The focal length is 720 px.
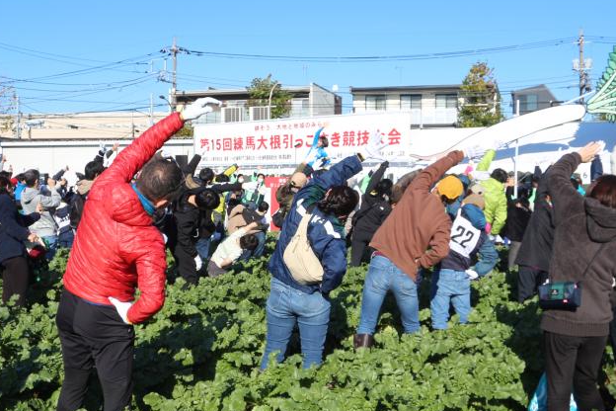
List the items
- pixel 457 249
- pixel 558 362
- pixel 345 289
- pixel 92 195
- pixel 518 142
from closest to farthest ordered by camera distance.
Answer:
pixel 92 195 < pixel 558 362 < pixel 457 249 < pixel 345 289 < pixel 518 142

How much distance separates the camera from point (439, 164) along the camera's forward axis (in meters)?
6.83

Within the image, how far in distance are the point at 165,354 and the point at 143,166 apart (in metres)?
2.14

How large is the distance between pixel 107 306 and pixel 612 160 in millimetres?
4146

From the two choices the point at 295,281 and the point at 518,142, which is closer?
the point at 295,281

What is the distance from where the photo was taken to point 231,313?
25.4ft

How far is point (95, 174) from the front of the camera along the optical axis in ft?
31.0

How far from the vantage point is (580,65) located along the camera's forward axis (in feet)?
141

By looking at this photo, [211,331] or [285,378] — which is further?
[211,331]

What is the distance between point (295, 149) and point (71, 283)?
702 inches

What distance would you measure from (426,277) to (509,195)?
11.9 feet

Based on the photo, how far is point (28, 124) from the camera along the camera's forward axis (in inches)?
2495

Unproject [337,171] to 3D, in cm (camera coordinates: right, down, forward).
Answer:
(23, -27, 585)

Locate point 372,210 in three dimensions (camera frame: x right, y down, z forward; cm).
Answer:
(109, 9, 1238)

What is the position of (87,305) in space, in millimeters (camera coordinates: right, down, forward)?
(-1282, 582, 4154)

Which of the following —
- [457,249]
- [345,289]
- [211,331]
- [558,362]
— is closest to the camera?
[558,362]

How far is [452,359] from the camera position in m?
6.15

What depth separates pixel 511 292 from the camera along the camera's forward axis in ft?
33.8

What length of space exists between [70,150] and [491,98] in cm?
2361

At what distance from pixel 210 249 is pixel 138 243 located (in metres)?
8.95

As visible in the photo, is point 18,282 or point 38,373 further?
point 18,282

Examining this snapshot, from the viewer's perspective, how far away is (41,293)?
9.70 m

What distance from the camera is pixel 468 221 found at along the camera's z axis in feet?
26.6
